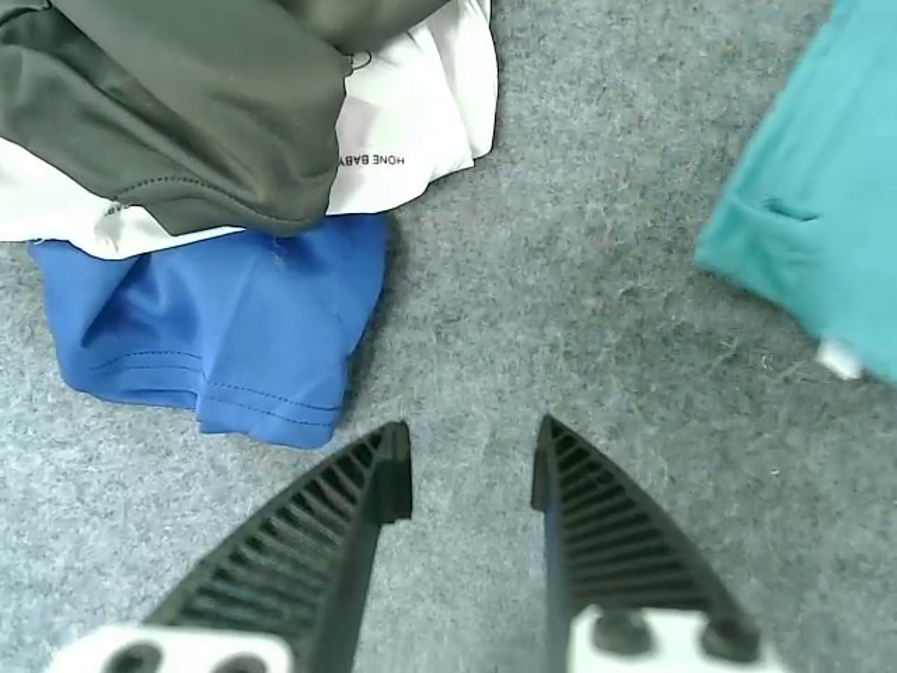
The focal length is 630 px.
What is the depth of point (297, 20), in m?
0.216
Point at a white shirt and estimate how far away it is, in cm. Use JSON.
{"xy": [422, 126], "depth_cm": 24.9}
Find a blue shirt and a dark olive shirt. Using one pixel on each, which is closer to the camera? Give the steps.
Blue shirt: pixel (224, 337), depth ≈ 23.3 cm
Dark olive shirt: pixel (168, 112), depth ≈ 20.6 cm
Compare the depths: 20.6 < 23.3
Closer: dark olive shirt
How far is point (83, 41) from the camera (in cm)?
22.0
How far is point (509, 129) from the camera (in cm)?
27.7
